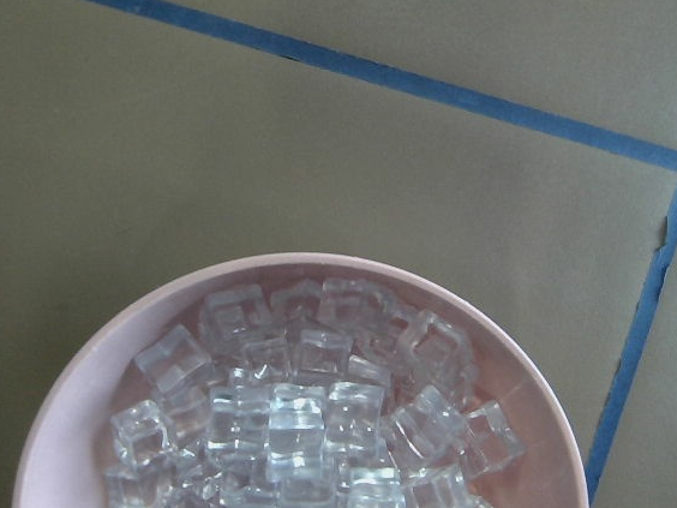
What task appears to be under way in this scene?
The task may involve picking up or scooping the clear cubes from the bowl, although no action is visible yet.
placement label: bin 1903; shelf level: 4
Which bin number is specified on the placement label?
The placement label specifies bin 1903.
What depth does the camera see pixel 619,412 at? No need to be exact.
297 millimeters
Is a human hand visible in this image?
No, a human hand is not visible in the image.
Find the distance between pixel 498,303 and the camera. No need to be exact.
289 millimeters
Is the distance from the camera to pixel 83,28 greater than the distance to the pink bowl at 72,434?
Yes
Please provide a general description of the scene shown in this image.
A pale pink bowl holding many clear, ice-like cubes is at the bottom of the view, partly cut off by the edge of the image. It rests on a plain greyish-brown surface. Strips of blue tape run across the upper part of the surface and down the right side.
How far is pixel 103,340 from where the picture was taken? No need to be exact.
184 millimeters
